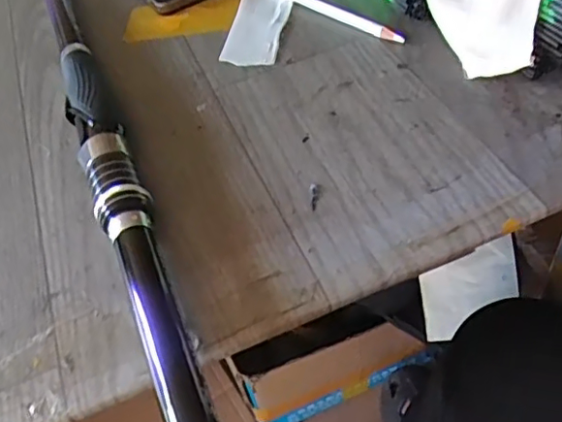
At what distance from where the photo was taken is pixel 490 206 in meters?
0.288

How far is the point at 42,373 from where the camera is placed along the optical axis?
10.44 inches

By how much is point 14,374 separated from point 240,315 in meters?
0.105

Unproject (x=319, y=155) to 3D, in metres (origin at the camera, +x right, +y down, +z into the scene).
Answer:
(0.022, -0.032, 0.331)

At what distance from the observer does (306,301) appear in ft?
0.881

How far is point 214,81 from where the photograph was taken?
0.389m

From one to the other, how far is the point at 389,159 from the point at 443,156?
0.030 meters

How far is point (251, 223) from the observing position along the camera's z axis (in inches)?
11.94

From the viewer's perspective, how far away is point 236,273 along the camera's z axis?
28.5 centimetres

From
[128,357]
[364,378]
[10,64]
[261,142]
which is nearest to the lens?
[128,357]

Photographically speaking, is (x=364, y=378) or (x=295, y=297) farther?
(x=364, y=378)

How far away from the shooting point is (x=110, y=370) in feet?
0.851

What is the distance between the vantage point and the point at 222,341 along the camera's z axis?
0.861 feet

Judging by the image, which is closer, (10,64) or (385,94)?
(385,94)

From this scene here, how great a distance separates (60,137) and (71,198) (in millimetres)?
59

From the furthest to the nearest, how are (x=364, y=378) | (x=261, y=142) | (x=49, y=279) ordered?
(x=364, y=378)
(x=261, y=142)
(x=49, y=279)

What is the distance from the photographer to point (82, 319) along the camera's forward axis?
28.0cm

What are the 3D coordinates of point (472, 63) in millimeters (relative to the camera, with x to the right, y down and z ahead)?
(119, -92, 355)

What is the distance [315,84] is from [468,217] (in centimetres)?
14.1

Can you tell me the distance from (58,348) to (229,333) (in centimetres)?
8.0

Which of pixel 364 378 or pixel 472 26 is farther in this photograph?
pixel 364 378

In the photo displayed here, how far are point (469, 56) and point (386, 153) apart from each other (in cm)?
9.2

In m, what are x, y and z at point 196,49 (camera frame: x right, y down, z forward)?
(-0.061, -0.116, 0.418)
